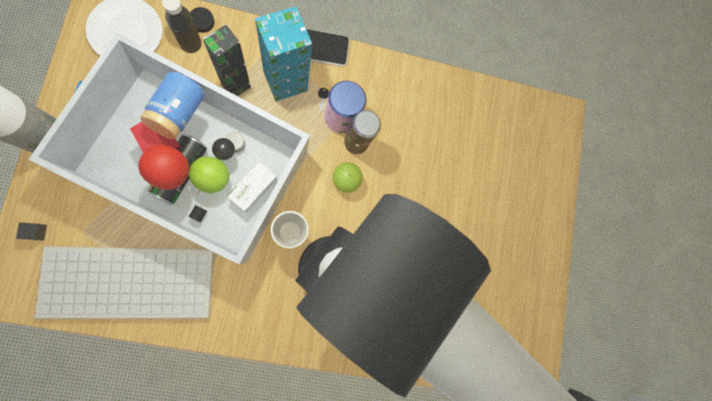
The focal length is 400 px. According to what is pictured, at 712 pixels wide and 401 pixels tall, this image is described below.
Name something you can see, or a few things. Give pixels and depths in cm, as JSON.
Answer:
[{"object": "plate", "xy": [124, 22], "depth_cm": 82.9}, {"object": "box", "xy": [284, 52], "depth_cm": 67.0}, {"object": "keyboard", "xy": [124, 283], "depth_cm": 75.5}, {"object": "cylinder", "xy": [237, 141], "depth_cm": 80.7}]

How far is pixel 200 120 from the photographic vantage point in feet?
2.714

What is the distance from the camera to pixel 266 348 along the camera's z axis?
2.598ft

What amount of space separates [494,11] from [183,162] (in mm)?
1518

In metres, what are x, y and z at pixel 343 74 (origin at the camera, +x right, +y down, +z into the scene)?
(-0.027, -0.278, 0.892)

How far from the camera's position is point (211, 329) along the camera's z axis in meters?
0.781

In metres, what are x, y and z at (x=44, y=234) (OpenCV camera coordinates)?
(-0.582, 0.063, 0.754)

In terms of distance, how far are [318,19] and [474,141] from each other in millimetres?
956

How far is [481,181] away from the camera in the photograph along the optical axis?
2.983 ft

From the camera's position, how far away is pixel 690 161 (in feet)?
5.726

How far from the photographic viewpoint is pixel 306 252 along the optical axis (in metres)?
0.794

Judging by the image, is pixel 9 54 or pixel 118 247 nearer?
pixel 118 247

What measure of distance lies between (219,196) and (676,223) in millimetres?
1845

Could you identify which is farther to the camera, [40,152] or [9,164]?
[9,164]

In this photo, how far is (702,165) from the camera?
68.97 inches

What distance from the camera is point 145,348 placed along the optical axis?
1321mm

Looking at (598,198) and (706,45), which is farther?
(706,45)

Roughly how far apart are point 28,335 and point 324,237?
3.722 ft
